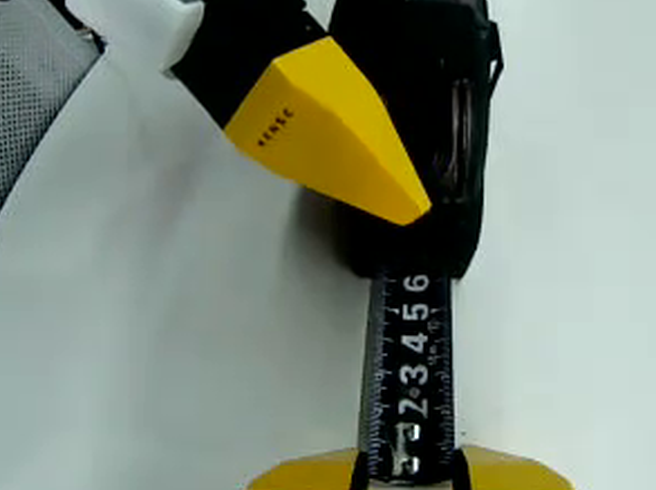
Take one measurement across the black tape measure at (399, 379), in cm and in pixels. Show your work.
Physical size ≈ 2.3 cm
Edge pixels: (366, 379), (451, 379)
Apparent size = 451 - 366 = 85 px
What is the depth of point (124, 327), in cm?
15.1
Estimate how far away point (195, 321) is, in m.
0.153
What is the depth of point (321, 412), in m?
0.134
